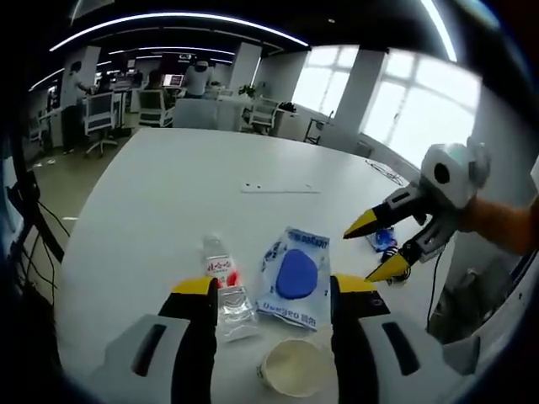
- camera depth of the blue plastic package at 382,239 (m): 0.462
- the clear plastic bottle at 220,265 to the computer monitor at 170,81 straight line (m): 3.383
